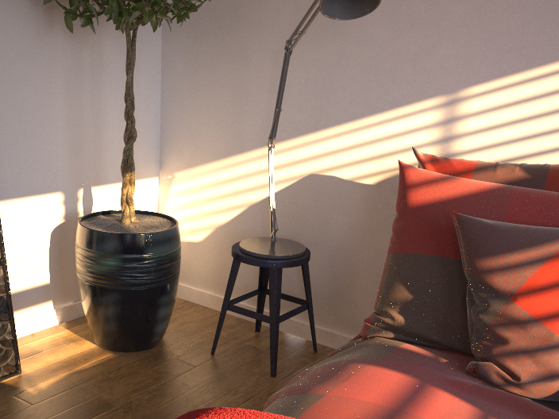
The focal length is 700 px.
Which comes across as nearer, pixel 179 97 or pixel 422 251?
pixel 422 251

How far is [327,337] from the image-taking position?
126 inches

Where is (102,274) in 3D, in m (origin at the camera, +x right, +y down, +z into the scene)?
(-0.71, 0.27, 2.86)

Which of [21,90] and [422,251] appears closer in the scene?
[422,251]

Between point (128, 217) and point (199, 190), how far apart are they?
586 millimetres

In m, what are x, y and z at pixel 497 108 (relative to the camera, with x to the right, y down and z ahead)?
(0.81, -0.37, 2.62)

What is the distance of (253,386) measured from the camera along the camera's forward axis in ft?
9.07

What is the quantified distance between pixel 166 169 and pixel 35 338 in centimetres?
106

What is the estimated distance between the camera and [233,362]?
9.76ft

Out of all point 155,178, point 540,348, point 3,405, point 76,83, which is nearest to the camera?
point 540,348

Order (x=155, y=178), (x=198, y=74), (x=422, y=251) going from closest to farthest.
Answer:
1. (x=422, y=251)
2. (x=198, y=74)
3. (x=155, y=178)

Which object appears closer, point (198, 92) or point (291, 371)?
point (291, 371)

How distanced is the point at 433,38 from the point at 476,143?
43 cm

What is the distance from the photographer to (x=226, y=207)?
3.43 metres

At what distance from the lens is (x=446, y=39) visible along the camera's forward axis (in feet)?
8.86

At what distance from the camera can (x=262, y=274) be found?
10.4ft

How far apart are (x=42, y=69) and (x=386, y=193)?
150cm

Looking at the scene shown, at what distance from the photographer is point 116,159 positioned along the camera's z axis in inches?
134

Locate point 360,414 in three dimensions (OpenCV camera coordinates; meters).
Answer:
(0.18, 0.45, 1.51)

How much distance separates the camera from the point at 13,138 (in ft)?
9.57

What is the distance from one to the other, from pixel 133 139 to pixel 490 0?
147 centimetres

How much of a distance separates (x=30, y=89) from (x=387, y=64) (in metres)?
1.44

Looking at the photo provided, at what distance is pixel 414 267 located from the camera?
2.11m
